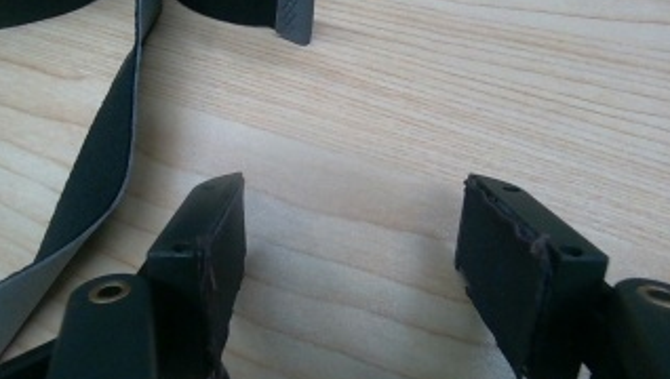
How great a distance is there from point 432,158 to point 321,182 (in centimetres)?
3.1

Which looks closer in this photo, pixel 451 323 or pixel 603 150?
pixel 451 323

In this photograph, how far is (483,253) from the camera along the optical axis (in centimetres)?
8.5

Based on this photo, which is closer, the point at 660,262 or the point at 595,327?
the point at 595,327

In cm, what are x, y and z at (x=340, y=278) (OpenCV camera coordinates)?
(0.1, 2.1, 10.8)

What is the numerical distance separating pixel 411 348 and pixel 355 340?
13 mm

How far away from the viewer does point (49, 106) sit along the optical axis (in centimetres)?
12.9

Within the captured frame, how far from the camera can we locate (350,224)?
0.116m

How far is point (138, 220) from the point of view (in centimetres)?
11.2

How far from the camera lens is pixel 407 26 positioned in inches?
6.05

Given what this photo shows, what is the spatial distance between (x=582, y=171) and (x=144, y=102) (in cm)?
12.5

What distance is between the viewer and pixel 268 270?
108 millimetres

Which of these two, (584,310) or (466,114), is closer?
(584,310)

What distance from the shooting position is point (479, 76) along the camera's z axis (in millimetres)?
144

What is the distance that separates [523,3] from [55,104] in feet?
0.512

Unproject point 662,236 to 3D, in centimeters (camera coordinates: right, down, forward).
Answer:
(8.2, 1.2, 11.9)

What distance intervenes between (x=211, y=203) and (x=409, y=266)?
53 mm

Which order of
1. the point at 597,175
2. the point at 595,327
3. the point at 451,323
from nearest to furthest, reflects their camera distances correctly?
the point at 595,327, the point at 451,323, the point at 597,175

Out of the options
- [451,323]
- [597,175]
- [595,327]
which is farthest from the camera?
[597,175]

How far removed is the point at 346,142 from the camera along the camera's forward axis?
128mm

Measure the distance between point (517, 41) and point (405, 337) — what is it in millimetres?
105

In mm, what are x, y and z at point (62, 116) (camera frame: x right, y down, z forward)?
(-79, -21, 128)

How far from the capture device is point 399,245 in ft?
0.373
